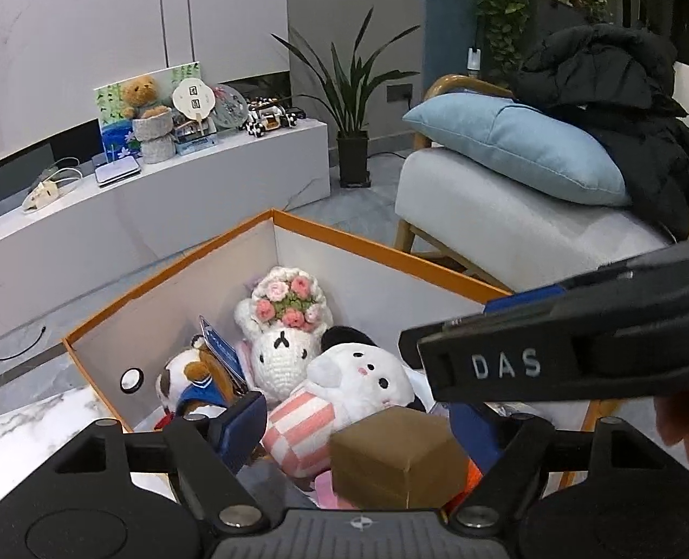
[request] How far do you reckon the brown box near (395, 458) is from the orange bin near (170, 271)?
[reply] 21.1 centimetres.
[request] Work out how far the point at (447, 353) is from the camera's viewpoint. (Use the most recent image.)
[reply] 11.3 centimetres.
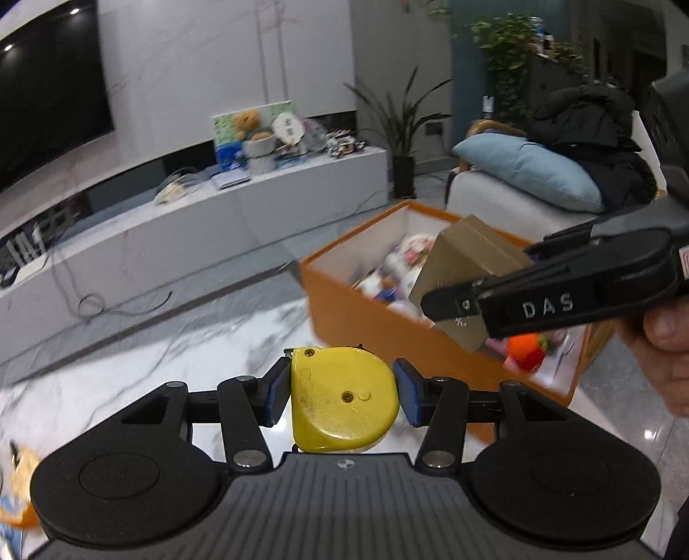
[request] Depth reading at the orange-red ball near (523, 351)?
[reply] 33.6 centimetres.
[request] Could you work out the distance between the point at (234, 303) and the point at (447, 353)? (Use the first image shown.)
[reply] 28.2 centimetres.
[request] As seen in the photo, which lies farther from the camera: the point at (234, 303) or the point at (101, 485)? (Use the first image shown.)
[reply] The point at (234, 303).
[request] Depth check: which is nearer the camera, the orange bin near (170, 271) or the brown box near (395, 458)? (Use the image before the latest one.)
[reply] The brown box.
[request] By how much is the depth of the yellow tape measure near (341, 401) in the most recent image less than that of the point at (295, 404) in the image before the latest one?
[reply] 11.7 centimetres.
